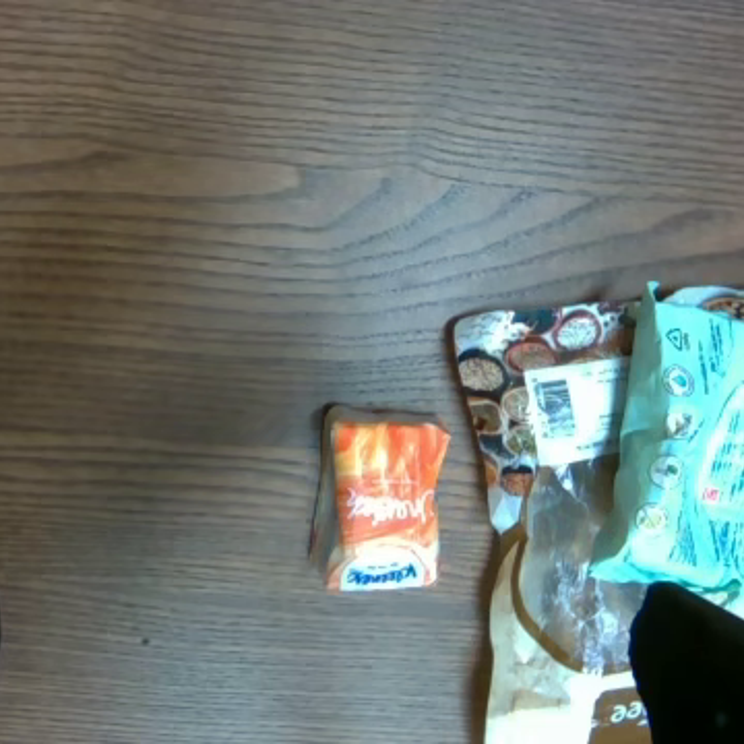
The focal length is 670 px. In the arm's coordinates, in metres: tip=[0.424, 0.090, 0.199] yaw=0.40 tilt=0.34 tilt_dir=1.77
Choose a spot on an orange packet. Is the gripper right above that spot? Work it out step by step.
Orange packet: at (385, 445)
Spot straight below the gripper: (274, 394)
Offset right in the picture ≈ 0.044 m
Offset up in the picture ≈ -0.016 m
Picture right, in the arm's axes = (cos(yaw), sin(yaw)) = (cos(0.40), sin(0.40)) = (0.921, 0.389)
Picture up, in the arm's axes = (-sin(yaw), cos(yaw)) = (-0.389, 0.921)
Move = offset right × picture right + offset up × picture up = 0.044 × (0.921, 0.389) + (-0.016) × (-0.389, 0.921) = (0.047, 0.002) m
New position = tip + move = (0.424, 0.090) + (0.047, 0.002) = (0.471, 0.092) m
Length of the move = √(0.047² + 0.002²) = 0.047 m
Lined up (within 0.02 m)? 0.047 ≥ 0.02, so no
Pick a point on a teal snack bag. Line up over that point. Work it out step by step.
Teal snack bag: at (716, 350)
Spot straight below the gripper: (274, 394)
Offset right in the picture ≈ 0.173 m
Offset up in the picture ≈ 0.024 m
Picture right, in the arm's axes = (cos(yaw), sin(yaw)) = (cos(0.40), sin(0.40)) = (0.921, 0.389)
Picture up, in the arm's axes = (-sin(yaw), cos(yaw)) = (-0.389, 0.921)
Move = offset right × picture right + offset up × picture up = 0.173 × (0.921, 0.389) + 0.024 × (-0.389, 0.921) = (0.150, 0.089) m
New position = tip + move = (0.424, 0.090) + (0.150, 0.089) = (0.574, 0.179) m
Length of the move = √(0.150² + 0.089²) = 0.174 m
Lined up to begin with (within 0.02 m)? 0.174 ≥ 0.02, so no
